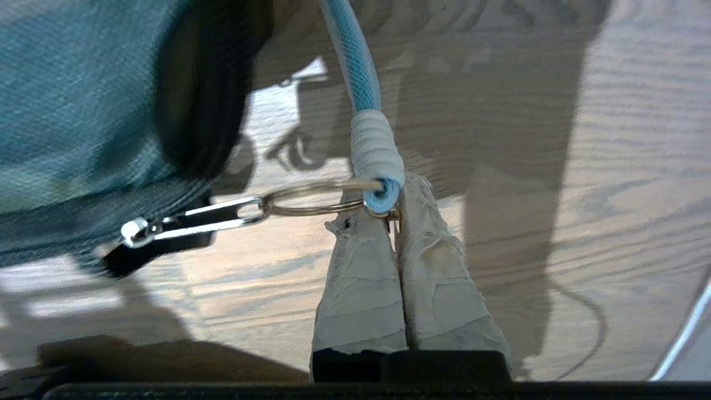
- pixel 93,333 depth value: 0.325 metres.
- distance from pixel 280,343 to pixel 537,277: 0.273 metres.
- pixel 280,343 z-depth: 0.371 metres.
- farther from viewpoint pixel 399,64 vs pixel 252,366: Pixel 252,366.
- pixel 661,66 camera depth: 0.257 metres.
